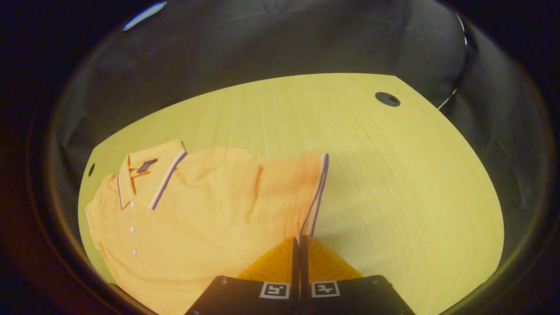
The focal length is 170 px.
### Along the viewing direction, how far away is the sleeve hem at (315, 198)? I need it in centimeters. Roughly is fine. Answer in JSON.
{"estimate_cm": 16}

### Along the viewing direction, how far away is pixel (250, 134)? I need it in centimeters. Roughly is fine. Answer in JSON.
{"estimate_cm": 24}

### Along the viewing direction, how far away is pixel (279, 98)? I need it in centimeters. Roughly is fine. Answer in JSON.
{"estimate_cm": 29}

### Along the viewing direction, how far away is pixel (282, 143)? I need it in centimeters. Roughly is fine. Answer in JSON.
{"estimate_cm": 21}

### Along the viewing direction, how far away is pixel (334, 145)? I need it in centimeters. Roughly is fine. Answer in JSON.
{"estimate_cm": 20}

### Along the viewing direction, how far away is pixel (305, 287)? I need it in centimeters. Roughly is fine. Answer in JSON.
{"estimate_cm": 6}

